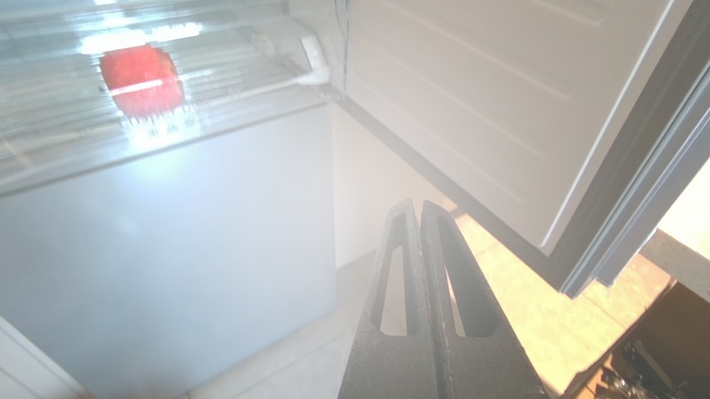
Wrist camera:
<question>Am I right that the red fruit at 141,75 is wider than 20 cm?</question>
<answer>nope</answer>
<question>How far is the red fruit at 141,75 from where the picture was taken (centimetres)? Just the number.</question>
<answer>43.5</answer>
